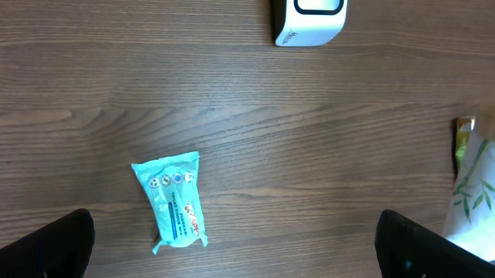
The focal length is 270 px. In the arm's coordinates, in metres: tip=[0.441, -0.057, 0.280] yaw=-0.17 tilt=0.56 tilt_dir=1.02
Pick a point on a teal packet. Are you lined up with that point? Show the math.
Teal packet: at (167, 174)
Going straight down, the gripper lands at: (183, 166)
Offset right in the picture ≈ -0.020 m
Offset up in the picture ≈ -0.011 m
Picture right, in the arm's axes = (cos(yaw), sin(yaw)) = (cos(-0.17), sin(-0.17)) = (0.986, -0.169)
Picture up, in the arm's axes = (-sin(yaw), cos(yaw)) = (0.169, 0.986)
Move = offset right * picture right + offset up * picture up = -0.020 * (0.986, -0.169) + (-0.011) * (0.169, 0.986) = (-0.022, -0.007) m
New position = tip + move = (0.441, -0.057) + (-0.022, -0.007) = (0.419, -0.064) m
Distance to move = sqrt((-0.022)^2 + (-0.007)^2) = 0.023 m
Lined up (within 0.02 m)? 0.023 >= 0.02, so no
